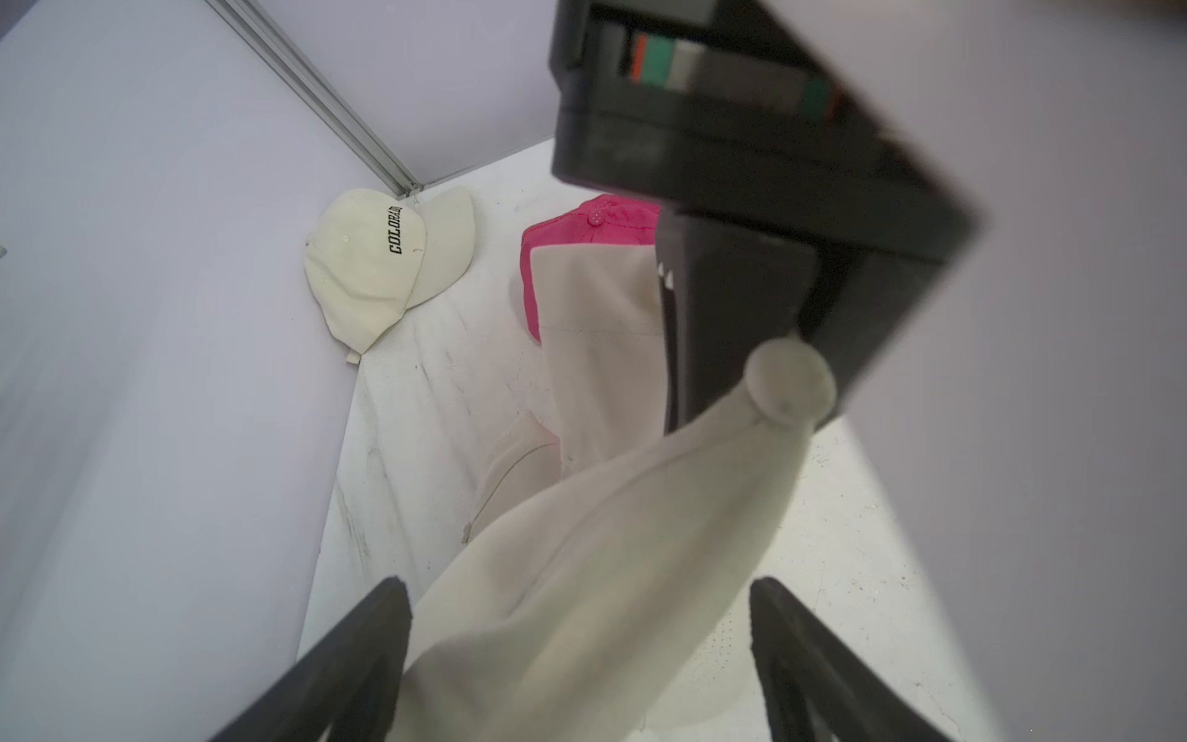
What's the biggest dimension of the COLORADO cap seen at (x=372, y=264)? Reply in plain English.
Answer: In real life, the COLORADO cap seen at (x=372, y=264) is about 25.1cm long.
